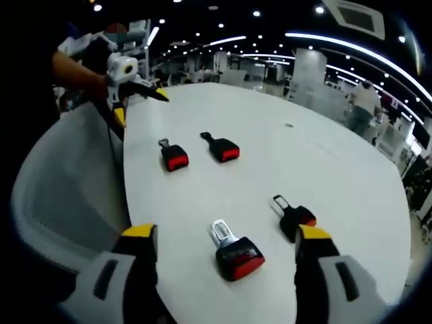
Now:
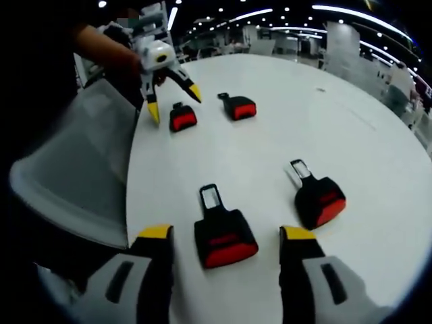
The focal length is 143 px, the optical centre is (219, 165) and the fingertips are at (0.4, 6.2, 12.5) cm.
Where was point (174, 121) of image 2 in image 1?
[169, 161]
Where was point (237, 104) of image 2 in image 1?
[224, 148]
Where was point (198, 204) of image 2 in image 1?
[210, 239]
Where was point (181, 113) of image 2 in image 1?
[174, 153]
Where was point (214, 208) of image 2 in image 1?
[226, 238]
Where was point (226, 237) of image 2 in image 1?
[244, 255]
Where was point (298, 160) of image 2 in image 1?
[278, 195]
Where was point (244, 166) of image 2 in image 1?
[237, 203]
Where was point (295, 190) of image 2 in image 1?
[278, 218]
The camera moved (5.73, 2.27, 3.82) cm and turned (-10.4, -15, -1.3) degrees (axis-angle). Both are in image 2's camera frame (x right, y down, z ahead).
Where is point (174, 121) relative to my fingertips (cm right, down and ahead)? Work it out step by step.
Same point in image 1: (169, 161)
Lens distortion: small
With the camera's turn undone = (169, 161) rotated by (10.4, 15, 1.3) degrees = (208, 135)
Disparity in x = 208 - 174 = 34 px
Pixels from centre = 208 - 219 = -11 px
Depth = (focal length · move right - pixels from centre · move ahead) / disparity = (143 · 5.73 - (-11) · 3.82) / 34 = (819.39 - (-42.02)) / 34 = 861.41 / 34 = 25.3 cm
Right of the camera ≈ -8.6 cm
Down from the camera ≈ -8.5 cm
Offset = (right, down, depth) - fingertips = (-8.6, -8.5, 25.3) - (0.4, 6.2, 12.5) = (-9.0, -14.7, 12.8) cm
Between the fingers? no
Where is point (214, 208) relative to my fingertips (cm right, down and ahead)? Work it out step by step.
Same point in image 1: (226, 238)
Lens distortion: small
With the camera's turn undone = (226, 238) rotated by (10.4, 15, 1.3) degrees = (262, 211)
Disparity in x = 262 - 214 = 48 px
Pixels from centre = 262 - 219 = 43 px
Depth = (focal length · move right - pixels from centre · move ahead) / disparity = (143 · 5.73 - 43 · 3.82) / 48 = (819.39 - 164.26) / 48 = 655.13 / 48 = 13.6 cm
Right of the camera = (x - centre x) · depth / focal length = (214 - 219) · 13.6 / 143 = -0.5 cm
Down from the camera = (y - centre y) · depth / focal length = (208 - 165) · 13.6 / 143 = 4.1 cm
Offset = (right, down, depth) - fingertips = (-0.5, 4.1, 13.6) - (0.4, 6.2, 12.5) = (-0.9, -2.1, 1.1) cm
Between the fingers? no
